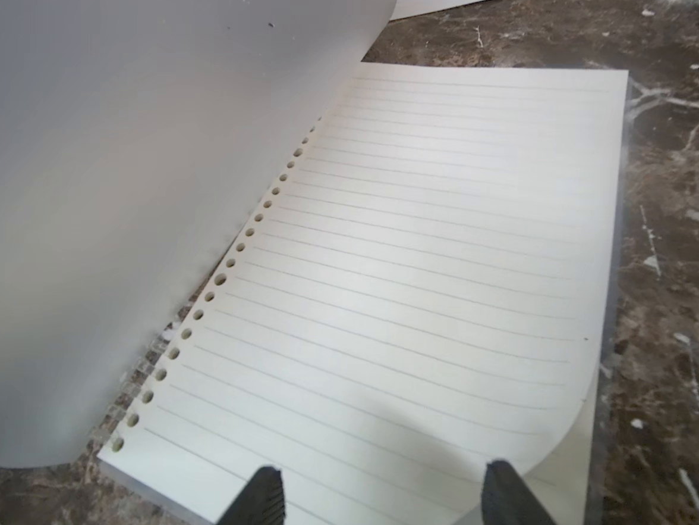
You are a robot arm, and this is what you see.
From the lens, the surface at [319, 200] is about 22 centimeters away.
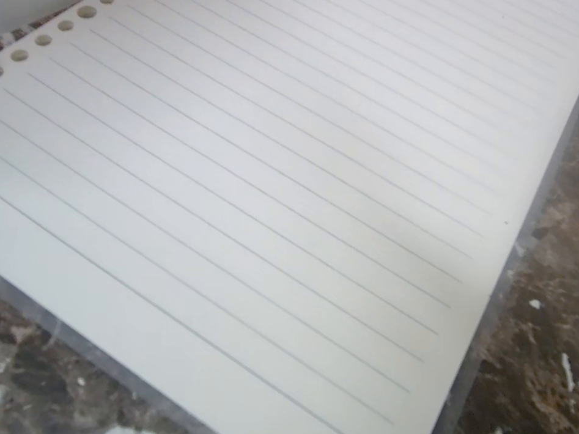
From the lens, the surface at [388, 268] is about 12 centimeters away.
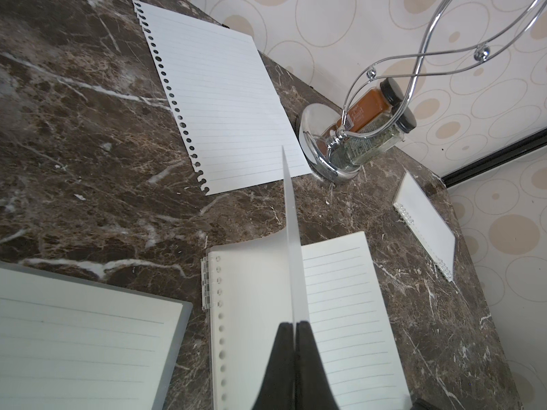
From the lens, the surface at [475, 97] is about 50 centimeters away.
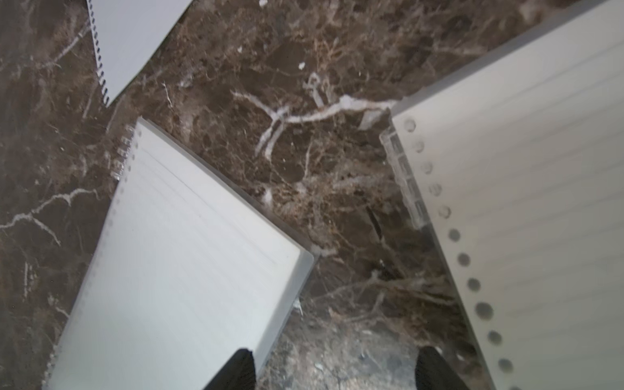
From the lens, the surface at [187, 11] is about 22 centimeters away.
